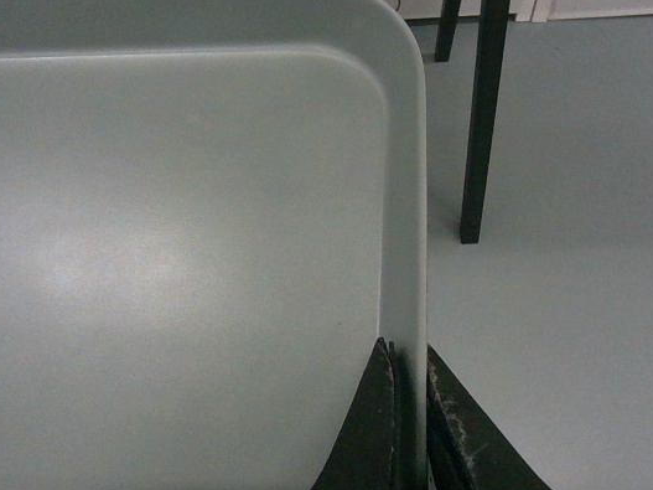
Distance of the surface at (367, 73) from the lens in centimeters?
roughly 13.1 cm
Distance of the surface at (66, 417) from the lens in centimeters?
roughly 10.5 cm
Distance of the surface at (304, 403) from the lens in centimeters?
roughly 10.1 cm
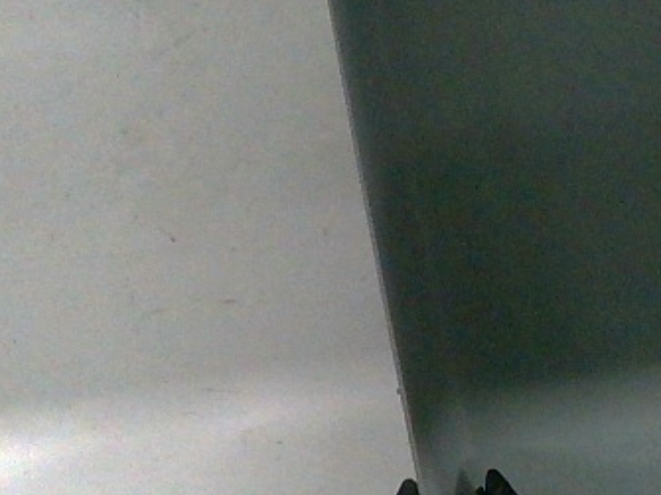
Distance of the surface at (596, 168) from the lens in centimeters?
roughly 12.9 cm
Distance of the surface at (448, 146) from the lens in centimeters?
roughly 13.2 cm
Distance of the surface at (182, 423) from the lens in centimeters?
roughly 17.9 cm
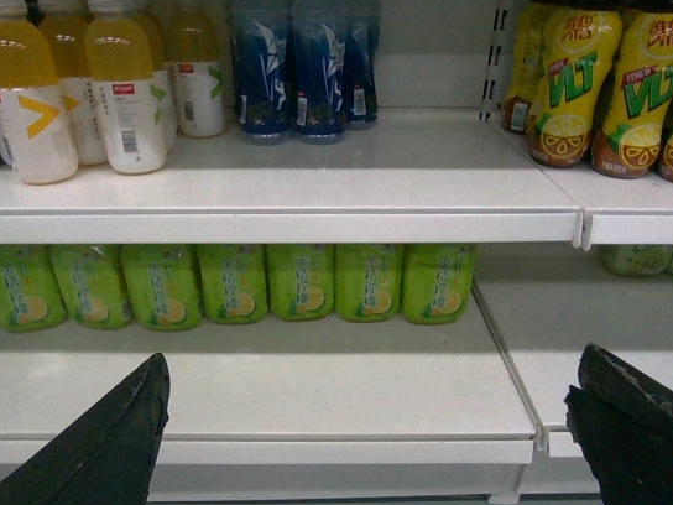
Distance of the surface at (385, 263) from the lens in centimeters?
roughly 69.7 cm
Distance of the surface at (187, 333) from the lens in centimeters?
roughly 71.8 cm
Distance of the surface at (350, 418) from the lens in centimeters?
roughly 60.1 cm
